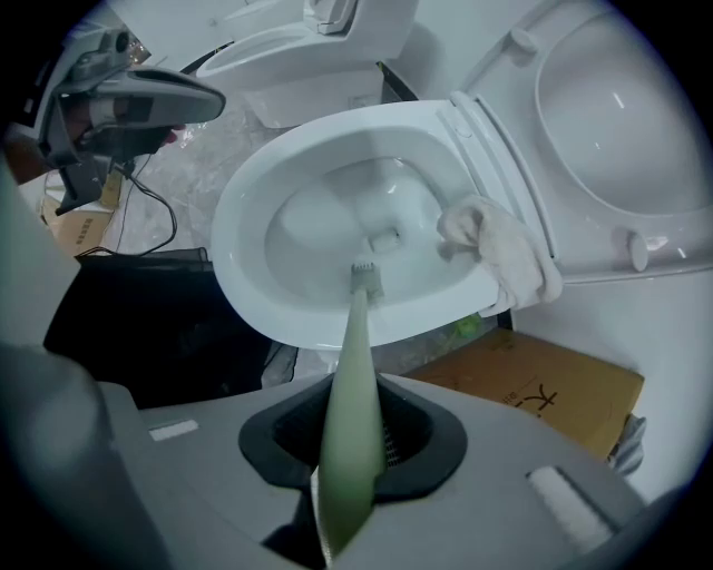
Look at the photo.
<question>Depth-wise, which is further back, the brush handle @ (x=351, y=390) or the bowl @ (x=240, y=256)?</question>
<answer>bowl</answer>
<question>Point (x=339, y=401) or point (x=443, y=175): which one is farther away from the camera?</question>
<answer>point (x=443, y=175)</answer>
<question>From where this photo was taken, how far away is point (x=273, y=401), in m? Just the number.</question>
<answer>0.06</answer>
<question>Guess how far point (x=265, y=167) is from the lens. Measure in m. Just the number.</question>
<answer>0.19</answer>
